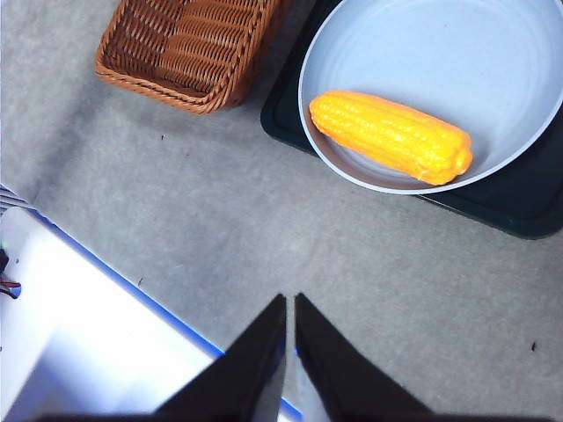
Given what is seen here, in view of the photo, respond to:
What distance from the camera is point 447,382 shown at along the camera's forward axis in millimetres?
275

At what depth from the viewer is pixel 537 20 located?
0.288 metres

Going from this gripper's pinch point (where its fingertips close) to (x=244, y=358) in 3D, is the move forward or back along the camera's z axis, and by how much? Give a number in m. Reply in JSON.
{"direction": "back", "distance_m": 0.041}

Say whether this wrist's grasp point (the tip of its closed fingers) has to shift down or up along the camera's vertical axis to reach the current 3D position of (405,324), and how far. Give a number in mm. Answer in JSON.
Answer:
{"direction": "down", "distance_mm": 56}

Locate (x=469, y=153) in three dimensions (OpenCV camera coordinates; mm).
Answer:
(122, -38, 270)

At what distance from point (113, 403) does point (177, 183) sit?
8.84 inches

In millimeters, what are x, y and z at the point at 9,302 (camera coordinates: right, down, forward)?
(-338, 113, 481)

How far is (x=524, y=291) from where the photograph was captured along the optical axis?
0.268 m

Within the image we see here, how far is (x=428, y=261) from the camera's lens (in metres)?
0.298

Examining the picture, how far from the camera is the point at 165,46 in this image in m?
0.465

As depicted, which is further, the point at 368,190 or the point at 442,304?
the point at 368,190

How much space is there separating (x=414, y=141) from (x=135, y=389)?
1.101 feet

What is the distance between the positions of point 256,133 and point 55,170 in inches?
11.42

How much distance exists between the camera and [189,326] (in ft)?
1.219

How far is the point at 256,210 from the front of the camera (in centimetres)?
37.0

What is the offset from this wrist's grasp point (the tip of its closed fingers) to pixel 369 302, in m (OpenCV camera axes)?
(0.062, 0.043, 0.186)

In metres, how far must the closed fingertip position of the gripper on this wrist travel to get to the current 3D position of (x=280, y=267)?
0.225

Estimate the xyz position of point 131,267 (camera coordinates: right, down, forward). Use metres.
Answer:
(-0.165, 0.061, 0.417)

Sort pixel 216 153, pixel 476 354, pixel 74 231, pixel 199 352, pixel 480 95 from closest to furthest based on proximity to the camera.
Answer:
pixel 476 354
pixel 480 95
pixel 199 352
pixel 216 153
pixel 74 231

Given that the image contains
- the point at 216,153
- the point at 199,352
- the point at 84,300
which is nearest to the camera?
the point at 199,352

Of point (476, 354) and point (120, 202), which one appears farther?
point (120, 202)

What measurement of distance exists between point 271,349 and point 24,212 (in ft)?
1.776

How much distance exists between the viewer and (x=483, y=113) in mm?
300

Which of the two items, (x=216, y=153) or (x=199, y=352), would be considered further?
(x=216, y=153)

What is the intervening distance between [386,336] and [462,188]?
12.4 centimetres

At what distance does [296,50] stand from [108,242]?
286mm

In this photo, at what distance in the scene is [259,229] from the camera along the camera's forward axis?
36.4 centimetres
